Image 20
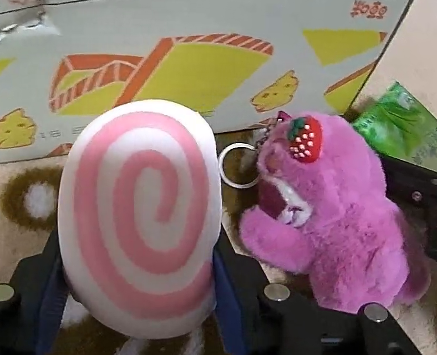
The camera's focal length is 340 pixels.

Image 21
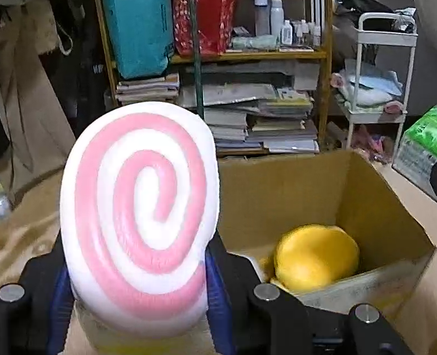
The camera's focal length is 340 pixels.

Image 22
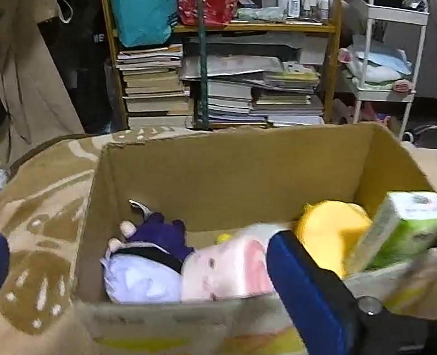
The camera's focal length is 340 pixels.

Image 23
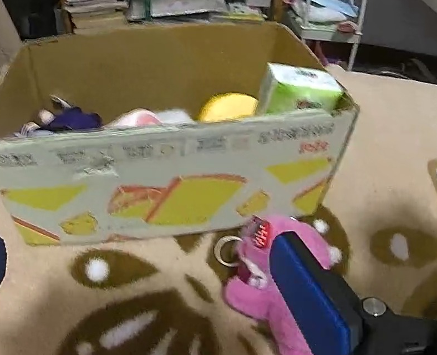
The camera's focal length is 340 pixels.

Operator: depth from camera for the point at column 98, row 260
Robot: 9.5 inches
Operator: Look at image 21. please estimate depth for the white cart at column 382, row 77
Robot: 38.1 inches
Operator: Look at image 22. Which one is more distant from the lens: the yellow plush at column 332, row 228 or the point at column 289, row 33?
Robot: the point at column 289, row 33
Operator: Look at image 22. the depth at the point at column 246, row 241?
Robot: 9.1 inches
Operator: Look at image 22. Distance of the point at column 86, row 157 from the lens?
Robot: 18.0 inches
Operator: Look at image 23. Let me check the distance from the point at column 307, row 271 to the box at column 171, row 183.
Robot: 5.2 inches
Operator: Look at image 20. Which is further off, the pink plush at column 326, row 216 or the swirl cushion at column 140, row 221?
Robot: the pink plush
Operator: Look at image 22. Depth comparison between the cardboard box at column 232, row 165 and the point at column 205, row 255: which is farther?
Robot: the cardboard box at column 232, row 165
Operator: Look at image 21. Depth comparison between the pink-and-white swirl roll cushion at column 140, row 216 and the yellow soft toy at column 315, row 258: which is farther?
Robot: the yellow soft toy
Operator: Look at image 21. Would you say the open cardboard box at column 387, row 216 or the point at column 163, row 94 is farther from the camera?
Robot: the point at column 163, row 94
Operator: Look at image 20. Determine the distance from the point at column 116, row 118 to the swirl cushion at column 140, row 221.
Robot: 1.4 inches
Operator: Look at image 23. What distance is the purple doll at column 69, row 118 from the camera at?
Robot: 11.0 inches
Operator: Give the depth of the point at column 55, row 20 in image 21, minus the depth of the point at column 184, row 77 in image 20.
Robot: 29.6 inches
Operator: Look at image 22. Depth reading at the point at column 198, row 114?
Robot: 41.9 inches
